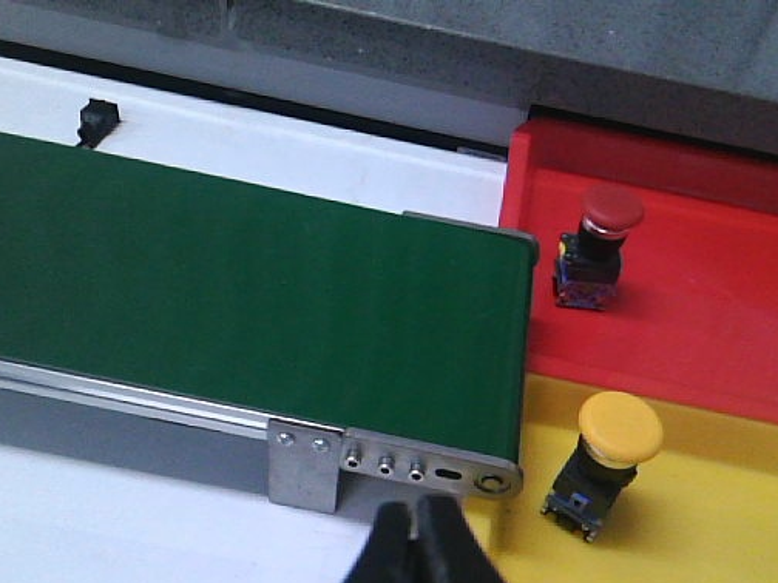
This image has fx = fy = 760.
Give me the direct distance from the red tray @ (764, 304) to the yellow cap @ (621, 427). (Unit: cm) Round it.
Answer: 24 cm
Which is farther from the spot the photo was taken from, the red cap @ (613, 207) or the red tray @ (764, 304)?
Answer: My answer is the red tray.
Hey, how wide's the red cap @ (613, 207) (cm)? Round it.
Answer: I'd estimate 3 cm.
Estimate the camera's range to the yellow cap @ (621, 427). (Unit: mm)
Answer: Around 338 mm.
